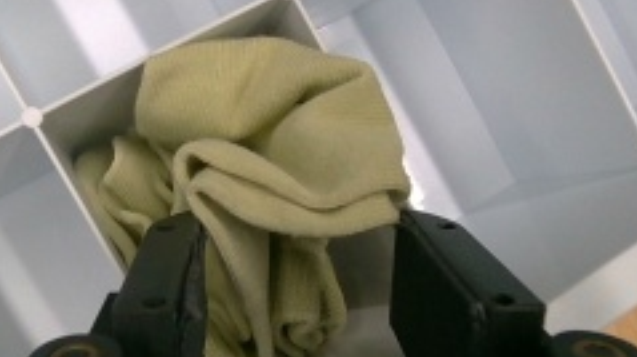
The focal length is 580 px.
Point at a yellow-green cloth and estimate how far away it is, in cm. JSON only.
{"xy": [219, 169], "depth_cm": 9.3}
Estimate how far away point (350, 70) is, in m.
0.10
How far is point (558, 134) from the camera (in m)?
0.16
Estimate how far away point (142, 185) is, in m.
0.13
